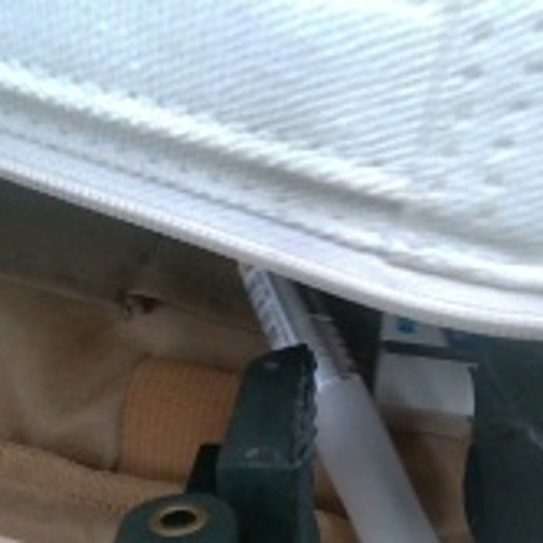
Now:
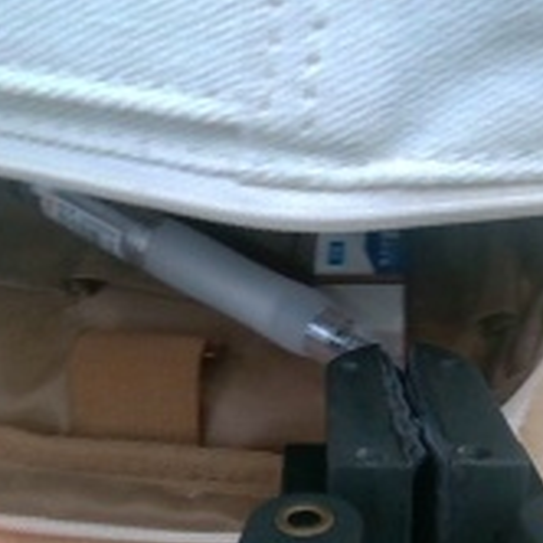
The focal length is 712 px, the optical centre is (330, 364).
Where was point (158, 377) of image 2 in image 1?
[221, 415]
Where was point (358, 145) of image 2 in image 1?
[540, 244]
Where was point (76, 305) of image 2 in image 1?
[129, 322]
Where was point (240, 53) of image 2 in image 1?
[419, 125]
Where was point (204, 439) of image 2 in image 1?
hidden
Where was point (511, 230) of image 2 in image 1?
out of view
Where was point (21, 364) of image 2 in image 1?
[67, 379]
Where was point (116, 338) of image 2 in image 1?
[177, 367]
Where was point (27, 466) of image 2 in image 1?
[70, 493]
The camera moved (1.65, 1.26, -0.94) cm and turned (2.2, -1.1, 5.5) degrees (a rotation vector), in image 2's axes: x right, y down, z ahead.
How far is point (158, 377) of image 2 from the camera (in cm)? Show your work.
Same point in image 1: (221, 415)
Lens distortion: small
Corrected for the turn = (221, 415) rotated by (-2.2, 1.1, -5.5) degrees = (241, 452)
Shift in x = 241 − 158 = 83 px
Pixels from centre = 241 − 330 = -89 px
Depth = (focal length × move right − pixels from centre × move ahead) ÷ shift = (712 × 1.65 − (-89) × (-0.94)) ÷ 83 = (1174.8 − 83.66) ÷ 83 = 1091.14 ÷ 83 = 13.1 cm
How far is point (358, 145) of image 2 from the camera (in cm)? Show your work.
Same point in image 1: (540, 244)
Lens distortion: small
Corrected for the turn = (540, 244) rotated by (-2.2, 1.1, -5.5) degrees = (542, 251)
Shift in x = 542 − 358 = 184 px
Pixels from centre = 542 − 330 = 212 px
Depth = (focal length × move right − pixels from centre × move ahead) ÷ shift = (712 × 1.65 − 212 × (-0.94)) ÷ 184 = (1174.8 − (-199.28)) ÷ 184 = 1374.08 ÷ 184 = 7.5 cm
